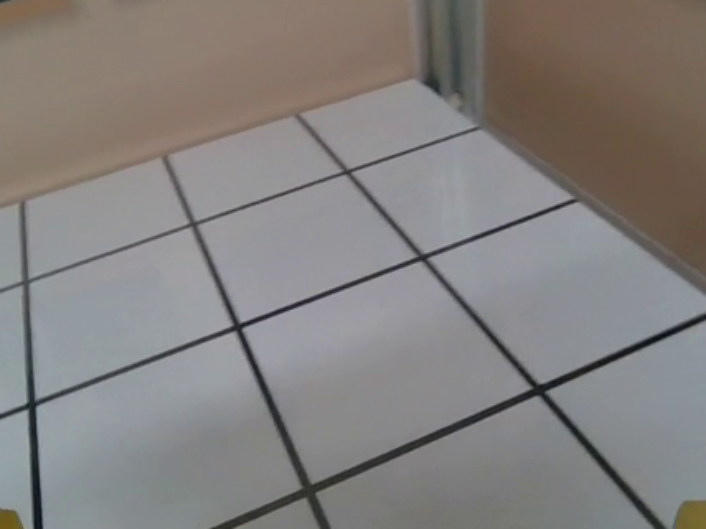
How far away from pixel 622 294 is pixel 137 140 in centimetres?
35.4

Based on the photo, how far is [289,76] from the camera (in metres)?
0.506

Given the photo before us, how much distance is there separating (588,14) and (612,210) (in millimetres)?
117

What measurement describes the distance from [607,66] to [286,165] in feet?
0.660

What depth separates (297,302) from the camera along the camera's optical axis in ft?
1.055

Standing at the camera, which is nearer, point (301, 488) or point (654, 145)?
point (301, 488)

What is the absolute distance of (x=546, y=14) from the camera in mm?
423

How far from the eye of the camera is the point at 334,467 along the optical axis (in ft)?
0.802

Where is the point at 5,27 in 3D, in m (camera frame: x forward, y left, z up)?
(0.415, 0.222, 0.151)

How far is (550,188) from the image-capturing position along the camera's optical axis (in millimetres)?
371

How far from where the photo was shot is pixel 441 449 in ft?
0.803

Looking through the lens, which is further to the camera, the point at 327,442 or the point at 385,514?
the point at 327,442

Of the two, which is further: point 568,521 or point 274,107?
point 274,107

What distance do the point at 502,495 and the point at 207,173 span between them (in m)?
0.291

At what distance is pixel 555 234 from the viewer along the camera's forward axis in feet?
1.109

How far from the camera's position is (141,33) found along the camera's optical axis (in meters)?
0.450

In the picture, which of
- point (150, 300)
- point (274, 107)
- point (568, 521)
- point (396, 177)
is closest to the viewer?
point (568, 521)

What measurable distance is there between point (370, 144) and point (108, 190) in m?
0.177

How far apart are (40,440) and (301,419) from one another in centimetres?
11.4

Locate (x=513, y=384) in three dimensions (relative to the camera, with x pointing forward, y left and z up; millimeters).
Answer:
(265, -65, -49)

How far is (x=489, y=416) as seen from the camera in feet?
0.834

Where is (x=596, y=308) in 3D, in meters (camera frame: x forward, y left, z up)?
(0.293, -0.109, -0.020)

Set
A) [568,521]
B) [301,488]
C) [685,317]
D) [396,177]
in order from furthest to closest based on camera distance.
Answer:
[396,177] → [685,317] → [301,488] → [568,521]
